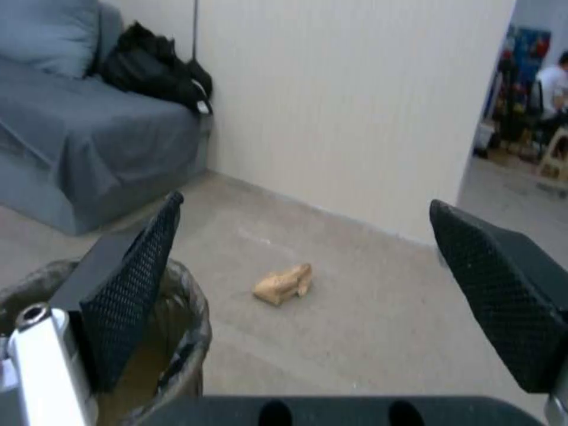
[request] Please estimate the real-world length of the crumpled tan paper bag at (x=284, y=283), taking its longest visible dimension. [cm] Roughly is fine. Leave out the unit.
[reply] 19
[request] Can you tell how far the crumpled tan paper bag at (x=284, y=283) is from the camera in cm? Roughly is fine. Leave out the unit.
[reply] 85
